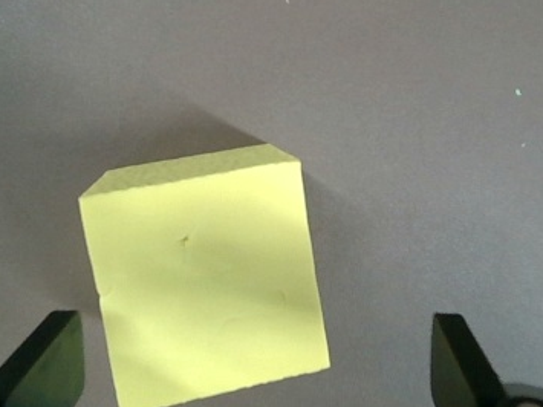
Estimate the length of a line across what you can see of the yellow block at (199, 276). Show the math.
Physical size ≈ 5.8 cm
Edge pixels: (100, 296), (312, 255)
Size in pixels = √((312 - 100)² + (296 - 255)²) = 216 px
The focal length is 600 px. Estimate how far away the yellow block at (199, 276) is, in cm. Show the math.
Distance from the camera = focal length · physical size / size in pixels = 600 · 5.8 / 216 = 16.1 cm
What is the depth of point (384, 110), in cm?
23.2
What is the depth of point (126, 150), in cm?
21.5
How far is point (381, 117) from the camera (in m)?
0.232
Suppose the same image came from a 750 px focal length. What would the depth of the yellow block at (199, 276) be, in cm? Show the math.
Distance from the camera = focal length · physical size / size in pixels = 750 · 5.8 / 216 = 20.1 cm
